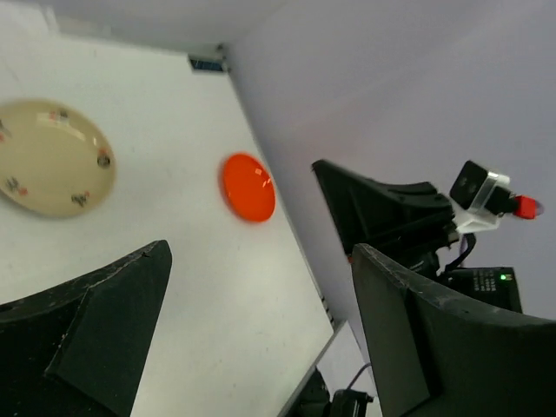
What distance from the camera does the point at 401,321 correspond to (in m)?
0.092

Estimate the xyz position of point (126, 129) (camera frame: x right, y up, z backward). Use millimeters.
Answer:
(-225, 129, -527)

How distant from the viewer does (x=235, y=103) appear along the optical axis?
775 millimetres

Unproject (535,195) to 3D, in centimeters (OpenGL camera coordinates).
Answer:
(46.2, 2.9, -58.9)

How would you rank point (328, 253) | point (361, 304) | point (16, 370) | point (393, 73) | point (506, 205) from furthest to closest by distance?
point (328, 253) → point (393, 73) → point (506, 205) → point (361, 304) → point (16, 370)

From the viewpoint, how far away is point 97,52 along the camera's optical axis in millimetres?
525

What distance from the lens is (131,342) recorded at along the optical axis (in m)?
0.113

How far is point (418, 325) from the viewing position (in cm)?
8.2

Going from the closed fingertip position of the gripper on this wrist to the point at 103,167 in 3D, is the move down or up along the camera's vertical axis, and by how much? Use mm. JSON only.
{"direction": "up", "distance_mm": 79}

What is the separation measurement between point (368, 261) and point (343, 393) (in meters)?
0.566

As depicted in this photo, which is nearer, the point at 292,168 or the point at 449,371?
the point at 449,371

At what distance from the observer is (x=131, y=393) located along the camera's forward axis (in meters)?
0.114

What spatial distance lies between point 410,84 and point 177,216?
1.639 feet

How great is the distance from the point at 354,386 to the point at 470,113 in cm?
65.8

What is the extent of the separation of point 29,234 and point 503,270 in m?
0.501

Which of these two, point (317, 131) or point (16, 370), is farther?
point (317, 131)

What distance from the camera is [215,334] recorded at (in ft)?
1.801

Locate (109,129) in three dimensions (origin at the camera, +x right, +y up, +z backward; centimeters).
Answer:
(-24.1, 12.3, -50.3)

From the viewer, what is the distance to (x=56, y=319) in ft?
0.246

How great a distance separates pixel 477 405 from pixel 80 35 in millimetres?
642

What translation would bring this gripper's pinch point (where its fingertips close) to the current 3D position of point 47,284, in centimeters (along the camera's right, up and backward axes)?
(-25.1, -6.6, -23.7)

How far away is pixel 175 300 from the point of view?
20.13 inches

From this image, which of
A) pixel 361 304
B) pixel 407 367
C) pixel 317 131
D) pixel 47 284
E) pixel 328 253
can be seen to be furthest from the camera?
pixel 328 253

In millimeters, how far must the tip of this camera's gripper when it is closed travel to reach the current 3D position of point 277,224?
618

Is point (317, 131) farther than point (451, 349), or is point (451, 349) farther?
point (317, 131)

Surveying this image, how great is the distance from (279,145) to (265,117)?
76 millimetres

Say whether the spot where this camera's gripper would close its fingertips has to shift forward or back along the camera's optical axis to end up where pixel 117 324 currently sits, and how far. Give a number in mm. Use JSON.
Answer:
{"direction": "back", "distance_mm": 46}
